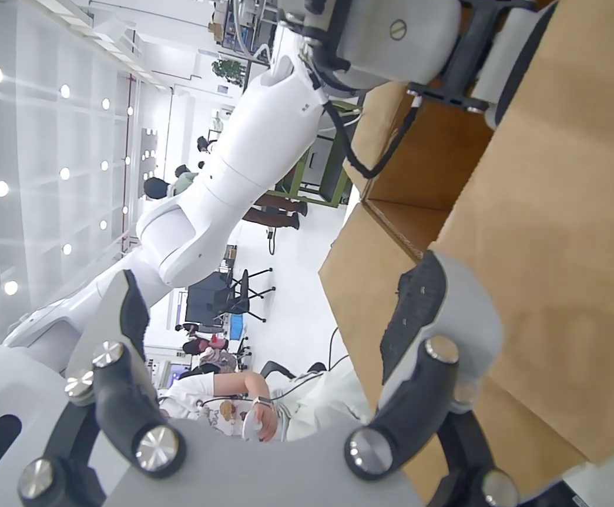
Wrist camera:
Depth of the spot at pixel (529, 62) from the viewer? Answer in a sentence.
In this image, the depth of the spot at pixel (529, 62) is roughly 4.7 in.
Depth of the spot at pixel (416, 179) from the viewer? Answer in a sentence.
In this image, the depth of the spot at pixel (416, 179) is roughly 14.1 in.
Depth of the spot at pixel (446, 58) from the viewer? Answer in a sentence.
In this image, the depth of the spot at pixel (446, 58) is roughly 5.4 in.
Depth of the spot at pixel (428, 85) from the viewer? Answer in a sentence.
In this image, the depth of the spot at pixel (428, 85) is roughly 5.8 in.
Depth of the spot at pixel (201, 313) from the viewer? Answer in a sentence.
In this image, the depth of the spot at pixel (201, 313) is roughly 151.1 in.
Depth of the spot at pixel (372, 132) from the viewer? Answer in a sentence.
In this image, the depth of the spot at pixel (372, 132) is roughly 14.0 in.
